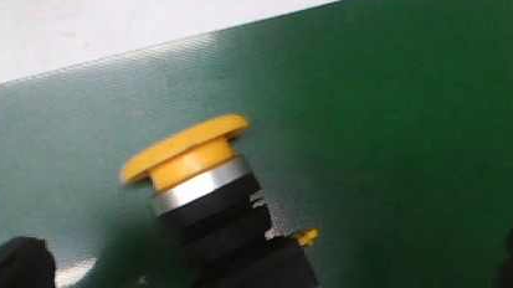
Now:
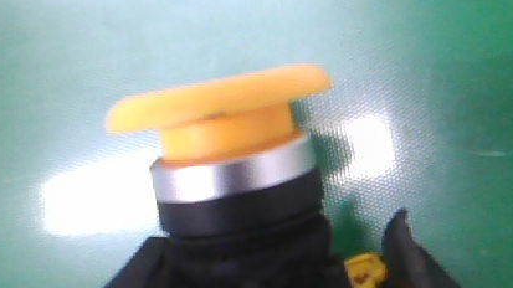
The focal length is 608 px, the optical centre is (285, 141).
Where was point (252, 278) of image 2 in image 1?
moved
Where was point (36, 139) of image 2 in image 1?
out of view
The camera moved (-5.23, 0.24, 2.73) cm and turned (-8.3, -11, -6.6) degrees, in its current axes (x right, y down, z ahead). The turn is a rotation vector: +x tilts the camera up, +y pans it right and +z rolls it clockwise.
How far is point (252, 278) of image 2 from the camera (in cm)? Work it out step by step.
Same point in image 1: it moved, so can't triangulate
Depth ≈ 10.5 cm
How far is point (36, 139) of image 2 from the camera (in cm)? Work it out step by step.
Same point in image 1: out of view, so can't triangulate
Depth ≈ 17.3 cm
